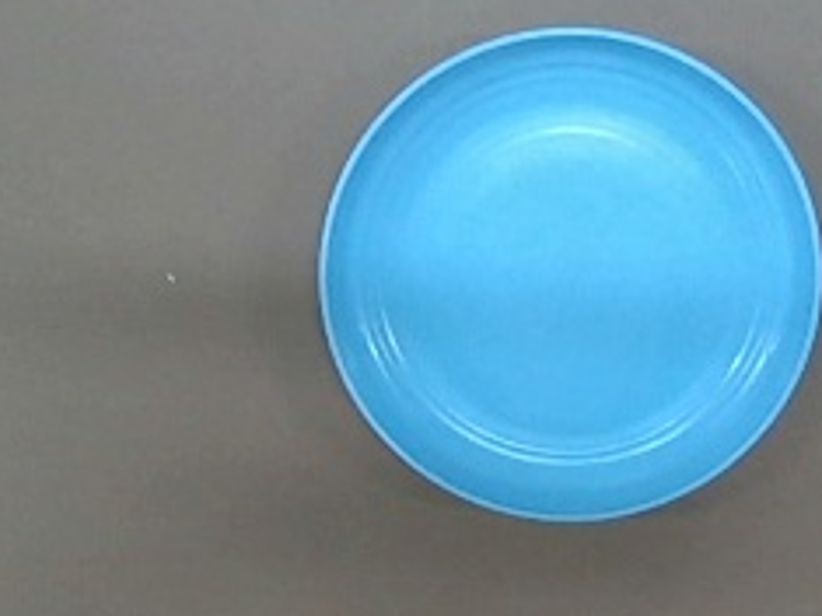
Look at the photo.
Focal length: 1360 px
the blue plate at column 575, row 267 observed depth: 55.2 cm
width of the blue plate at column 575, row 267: 19.7 cm
